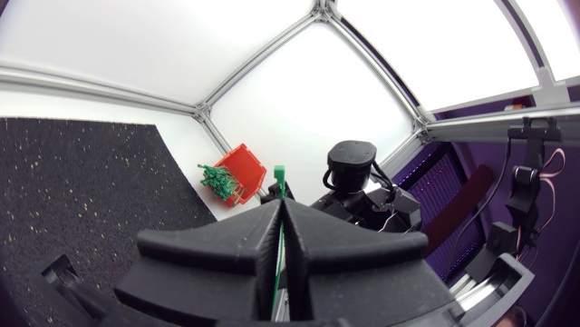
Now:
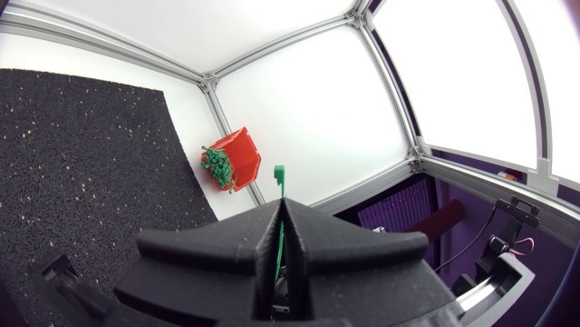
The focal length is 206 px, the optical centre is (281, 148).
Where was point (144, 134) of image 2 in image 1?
[141, 162]
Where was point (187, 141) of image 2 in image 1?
[186, 165]
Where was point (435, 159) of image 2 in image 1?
[441, 122]
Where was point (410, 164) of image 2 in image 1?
[419, 137]
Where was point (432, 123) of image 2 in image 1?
[426, 87]
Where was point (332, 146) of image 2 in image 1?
[334, 141]
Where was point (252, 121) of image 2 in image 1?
[251, 137]
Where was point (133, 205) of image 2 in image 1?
[134, 222]
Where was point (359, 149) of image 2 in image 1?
[362, 137]
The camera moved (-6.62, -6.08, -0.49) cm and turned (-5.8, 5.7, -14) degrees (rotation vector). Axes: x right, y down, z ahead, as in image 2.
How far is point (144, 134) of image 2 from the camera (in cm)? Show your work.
Same point in image 1: (141, 162)
Lens distortion: too large to triangulate
Depth: about 36.2 cm
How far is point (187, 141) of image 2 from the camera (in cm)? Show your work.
Same point in image 1: (186, 165)
Lens distortion: too large to triangulate
Depth: about 55.4 cm
